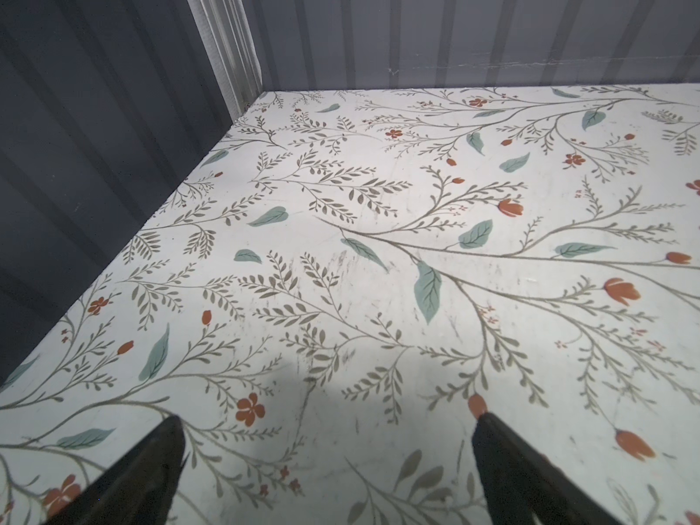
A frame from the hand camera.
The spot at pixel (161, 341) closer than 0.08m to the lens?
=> no
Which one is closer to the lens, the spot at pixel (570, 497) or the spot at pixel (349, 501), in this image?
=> spot at pixel (570, 497)
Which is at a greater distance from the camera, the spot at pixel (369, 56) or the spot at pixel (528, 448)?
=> spot at pixel (369, 56)
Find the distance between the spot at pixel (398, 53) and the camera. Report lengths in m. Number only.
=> 0.360
